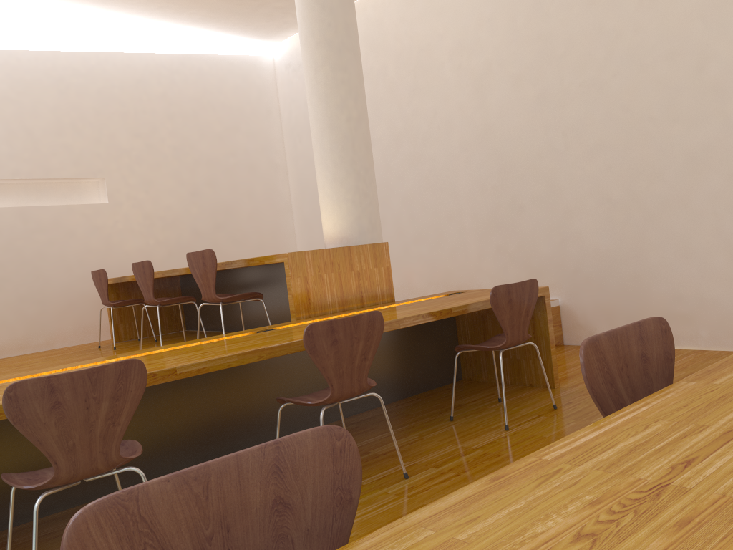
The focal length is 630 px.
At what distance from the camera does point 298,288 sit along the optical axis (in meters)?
3.56

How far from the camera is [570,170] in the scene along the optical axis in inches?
195

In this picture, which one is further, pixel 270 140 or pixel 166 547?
pixel 270 140

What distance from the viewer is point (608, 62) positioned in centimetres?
462

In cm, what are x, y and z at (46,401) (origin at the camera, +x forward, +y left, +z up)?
(174, 88, -35)

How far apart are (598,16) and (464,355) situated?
2.67 metres

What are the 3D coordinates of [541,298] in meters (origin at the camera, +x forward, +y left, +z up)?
(3.76, -1.04, -0.14)

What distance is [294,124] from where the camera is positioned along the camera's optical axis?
7.69 meters

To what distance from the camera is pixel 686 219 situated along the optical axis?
4.33m

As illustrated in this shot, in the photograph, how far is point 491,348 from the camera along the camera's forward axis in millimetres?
3131

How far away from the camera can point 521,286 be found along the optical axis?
3.17 meters

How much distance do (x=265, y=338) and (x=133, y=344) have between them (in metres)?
3.24

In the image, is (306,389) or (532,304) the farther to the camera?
(306,389)

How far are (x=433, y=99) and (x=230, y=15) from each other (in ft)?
7.98

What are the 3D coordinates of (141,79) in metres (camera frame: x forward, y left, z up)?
(6.78, 2.41, 2.08)

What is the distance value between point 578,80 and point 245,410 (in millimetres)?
3482

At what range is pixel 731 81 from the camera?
158 inches

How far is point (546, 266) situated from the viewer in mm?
5212

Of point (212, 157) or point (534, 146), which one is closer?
point (534, 146)

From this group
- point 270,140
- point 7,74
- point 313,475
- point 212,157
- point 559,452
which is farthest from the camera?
point 270,140

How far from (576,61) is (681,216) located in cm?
142

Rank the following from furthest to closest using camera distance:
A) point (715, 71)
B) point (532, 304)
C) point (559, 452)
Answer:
point (715, 71), point (532, 304), point (559, 452)

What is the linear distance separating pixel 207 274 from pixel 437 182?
2873mm
